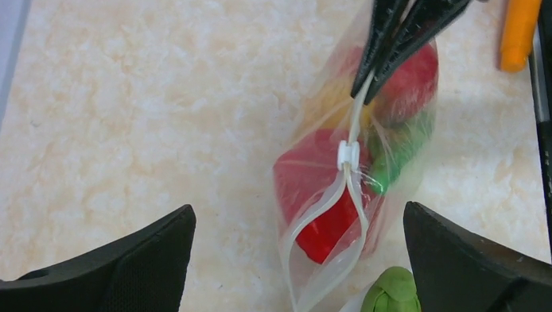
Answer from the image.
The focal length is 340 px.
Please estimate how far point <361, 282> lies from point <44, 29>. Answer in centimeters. 57.8
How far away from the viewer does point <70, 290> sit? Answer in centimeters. 7.0
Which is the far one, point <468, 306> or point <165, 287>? point <165, 287>
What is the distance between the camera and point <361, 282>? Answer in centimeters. 36.8
